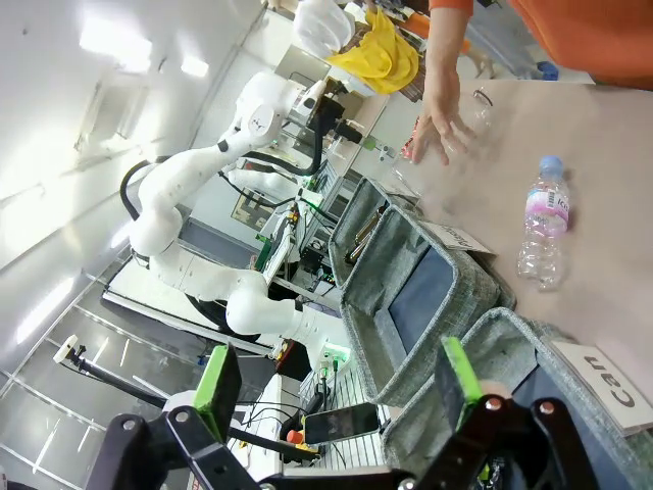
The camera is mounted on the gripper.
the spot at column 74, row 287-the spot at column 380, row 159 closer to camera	The spot at column 380, row 159.
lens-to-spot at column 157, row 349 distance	11.4 ft.
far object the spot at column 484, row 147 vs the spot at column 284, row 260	The spot at column 284, row 260.
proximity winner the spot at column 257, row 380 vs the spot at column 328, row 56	The spot at column 328, row 56.
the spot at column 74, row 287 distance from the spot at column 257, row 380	7.4 ft.
